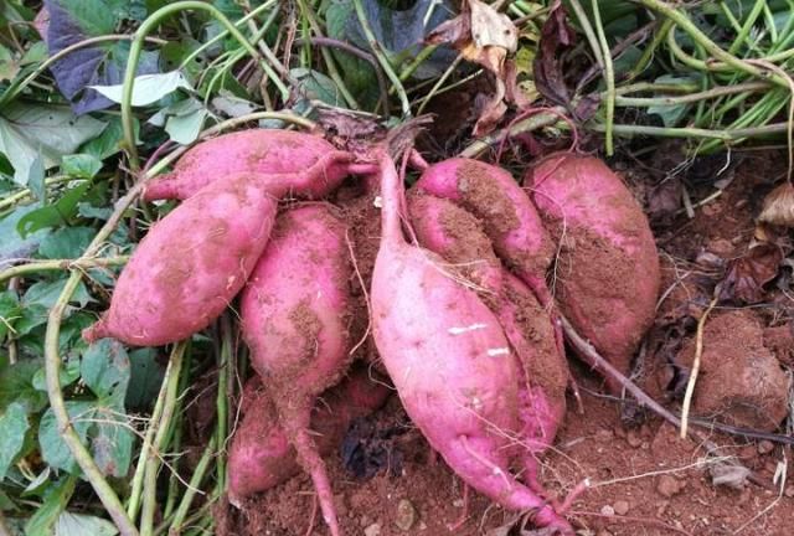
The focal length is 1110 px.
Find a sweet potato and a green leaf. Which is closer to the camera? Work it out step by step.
Sweet potato: at (510, 314), depth ~ 66.1 cm
Green leaf: at (147, 88), depth ~ 76.1 cm
Compare the depths: 66.1 < 76.1
Closer to the camera: sweet potato
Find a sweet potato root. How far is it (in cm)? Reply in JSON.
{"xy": [450, 362], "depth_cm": 60.5}
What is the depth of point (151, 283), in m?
0.641
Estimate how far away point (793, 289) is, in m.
0.705
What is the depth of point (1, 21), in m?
0.855
